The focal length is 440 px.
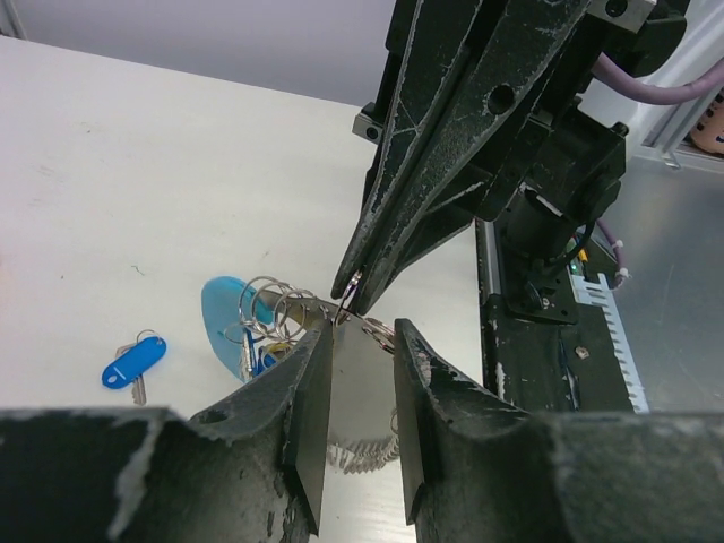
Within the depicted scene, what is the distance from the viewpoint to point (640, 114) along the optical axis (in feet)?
1.130

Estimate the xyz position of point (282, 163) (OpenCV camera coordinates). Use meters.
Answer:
(-0.102, -0.125, 0.517)

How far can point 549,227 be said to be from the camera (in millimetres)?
411

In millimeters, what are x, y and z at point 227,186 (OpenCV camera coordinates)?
(-152, -91, 475)

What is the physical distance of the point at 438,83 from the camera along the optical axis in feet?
0.451

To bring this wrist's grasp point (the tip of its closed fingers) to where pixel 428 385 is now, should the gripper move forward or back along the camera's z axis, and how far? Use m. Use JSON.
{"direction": "back", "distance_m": 0.060}

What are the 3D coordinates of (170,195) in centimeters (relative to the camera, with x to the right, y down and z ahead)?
(-20.5, -7.8, 45.3)

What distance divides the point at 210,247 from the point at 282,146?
0.187m

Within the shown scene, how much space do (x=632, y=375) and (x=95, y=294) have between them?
0.460 m

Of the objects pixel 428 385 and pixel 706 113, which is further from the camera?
pixel 706 113

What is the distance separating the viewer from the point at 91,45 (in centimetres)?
67.3

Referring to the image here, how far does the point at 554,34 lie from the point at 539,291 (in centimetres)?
32.3

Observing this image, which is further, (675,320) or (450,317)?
(675,320)

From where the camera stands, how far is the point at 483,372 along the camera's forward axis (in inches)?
14.65

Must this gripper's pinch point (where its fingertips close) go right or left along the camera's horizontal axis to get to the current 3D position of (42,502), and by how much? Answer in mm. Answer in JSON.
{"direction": "left", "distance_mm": 20}

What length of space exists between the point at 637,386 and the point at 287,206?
0.369 metres

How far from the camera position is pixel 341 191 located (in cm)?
49.8

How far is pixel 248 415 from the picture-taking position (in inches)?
2.87

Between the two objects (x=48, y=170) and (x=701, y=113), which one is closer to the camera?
(x=48, y=170)

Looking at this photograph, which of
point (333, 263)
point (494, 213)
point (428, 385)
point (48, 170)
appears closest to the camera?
point (428, 385)

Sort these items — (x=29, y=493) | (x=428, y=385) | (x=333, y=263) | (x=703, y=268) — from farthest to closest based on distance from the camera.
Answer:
(x=703, y=268) > (x=333, y=263) > (x=428, y=385) > (x=29, y=493)

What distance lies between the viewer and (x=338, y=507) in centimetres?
28.1

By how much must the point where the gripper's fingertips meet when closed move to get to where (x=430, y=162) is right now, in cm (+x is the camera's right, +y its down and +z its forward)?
(2.2, -5.3, -1.0)

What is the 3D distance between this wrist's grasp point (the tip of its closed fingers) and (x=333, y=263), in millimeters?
276

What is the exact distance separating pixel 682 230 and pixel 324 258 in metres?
0.446

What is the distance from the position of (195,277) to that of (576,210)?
0.336m

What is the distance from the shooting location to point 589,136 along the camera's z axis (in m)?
0.346
